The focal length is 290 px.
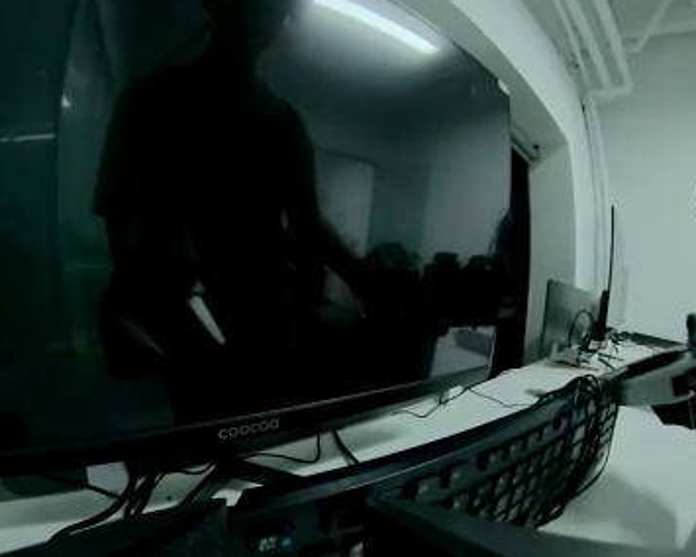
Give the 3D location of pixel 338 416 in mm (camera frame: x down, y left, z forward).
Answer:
(107, 5, 213)

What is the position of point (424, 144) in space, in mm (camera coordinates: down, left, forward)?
(-113, -65, 250)

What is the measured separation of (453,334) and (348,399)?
0.138 m

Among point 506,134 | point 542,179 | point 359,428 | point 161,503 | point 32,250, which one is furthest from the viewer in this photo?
point 542,179

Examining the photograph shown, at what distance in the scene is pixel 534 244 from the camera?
61.02 inches

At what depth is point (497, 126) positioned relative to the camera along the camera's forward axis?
325mm

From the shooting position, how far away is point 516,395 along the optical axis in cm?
54.5

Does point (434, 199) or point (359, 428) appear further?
point (359, 428)

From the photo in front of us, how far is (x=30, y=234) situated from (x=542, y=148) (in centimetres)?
200.3

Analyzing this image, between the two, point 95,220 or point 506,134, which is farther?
point 506,134

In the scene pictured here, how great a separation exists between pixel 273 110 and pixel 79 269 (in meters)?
0.141

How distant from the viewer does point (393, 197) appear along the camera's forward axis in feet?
0.759

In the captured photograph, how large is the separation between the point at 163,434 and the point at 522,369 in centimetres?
85.6

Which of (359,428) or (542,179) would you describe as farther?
(542,179)

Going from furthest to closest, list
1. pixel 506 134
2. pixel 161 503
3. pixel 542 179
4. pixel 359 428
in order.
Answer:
pixel 542 179 > pixel 359 428 > pixel 506 134 > pixel 161 503

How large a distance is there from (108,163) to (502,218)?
1.190 feet

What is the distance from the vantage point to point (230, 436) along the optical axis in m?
0.160

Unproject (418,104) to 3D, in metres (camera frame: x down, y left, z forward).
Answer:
(-0.147, -0.061, 0.246)

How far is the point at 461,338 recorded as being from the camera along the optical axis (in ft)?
1.004

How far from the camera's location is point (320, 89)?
0.190 metres

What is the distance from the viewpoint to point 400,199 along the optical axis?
0.775 feet

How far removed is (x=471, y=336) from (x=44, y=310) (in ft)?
1.187

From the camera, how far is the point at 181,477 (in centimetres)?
22.4
